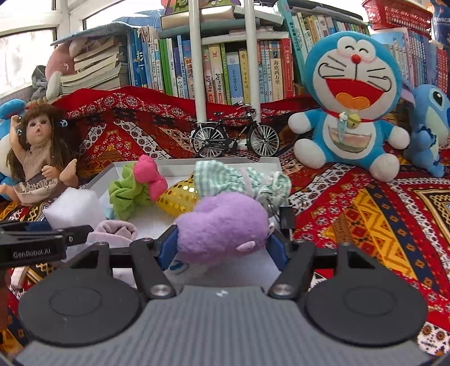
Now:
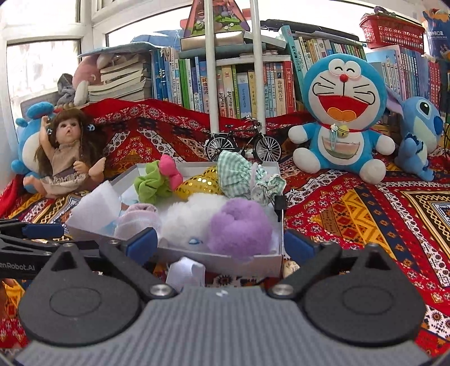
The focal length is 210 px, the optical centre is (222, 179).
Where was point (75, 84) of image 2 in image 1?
[48, 76]
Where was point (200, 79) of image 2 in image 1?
[184, 60]
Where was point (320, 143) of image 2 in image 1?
[326, 133]
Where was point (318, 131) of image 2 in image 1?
[323, 119]
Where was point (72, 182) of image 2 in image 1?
[44, 188]
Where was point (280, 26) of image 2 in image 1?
[275, 1]
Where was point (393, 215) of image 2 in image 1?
[410, 222]
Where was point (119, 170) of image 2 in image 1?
[96, 169]
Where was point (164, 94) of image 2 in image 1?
[142, 79]
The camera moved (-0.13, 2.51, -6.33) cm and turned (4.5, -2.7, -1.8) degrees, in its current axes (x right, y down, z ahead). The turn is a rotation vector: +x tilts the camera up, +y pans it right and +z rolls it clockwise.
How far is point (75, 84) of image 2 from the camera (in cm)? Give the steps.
In image 1: (48, 76)
Lens distortion: too large to triangulate
Depth ~ 47.8 cm
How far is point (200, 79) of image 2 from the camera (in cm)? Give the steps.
In image 1: (184, 60)
Lens distortion: too large to triangulate
Depth ~ 47.5 cm
